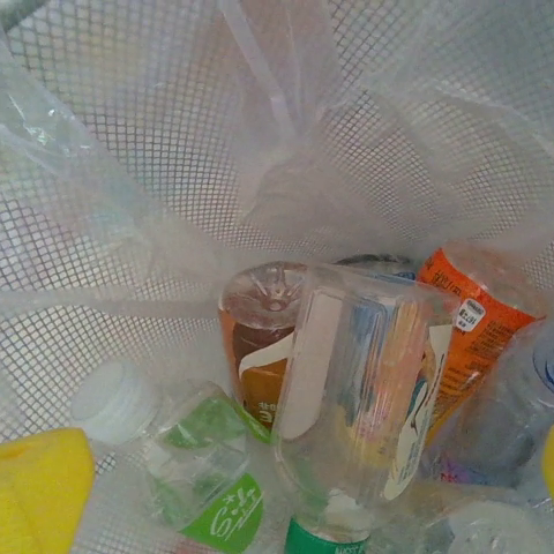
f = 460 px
How far am I from the orange-labelled bottle at (464,312), measured at the fingertips? Answer in a sentence.
From the fingertips, the distance to the orange-labelled bottle at (464,312) comes to 13.7 cm.

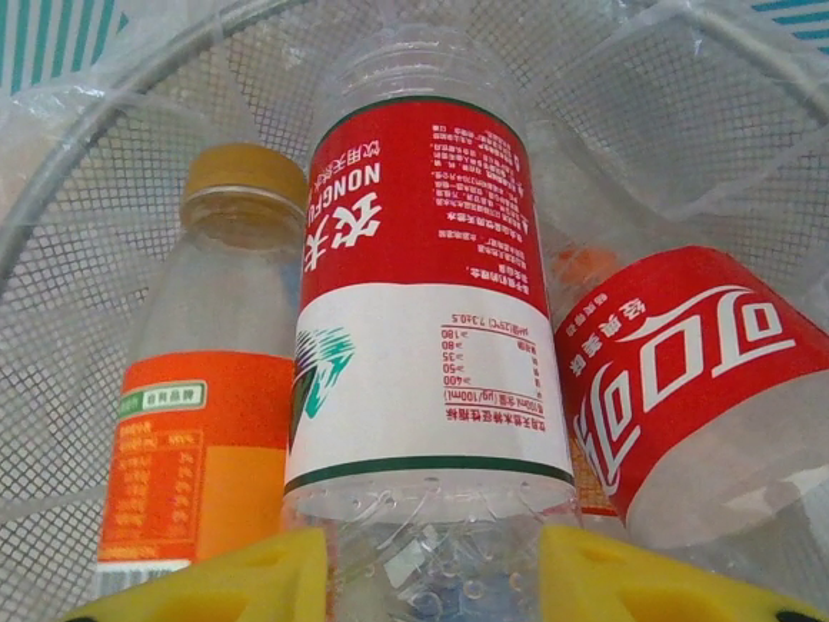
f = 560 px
How far am I from the yellow cap at (243,172), measured at the fingertips? Answer in a sentence.
From the fingertips, the distance to the yellow cap at (243,172) comes to 12.4 cm.

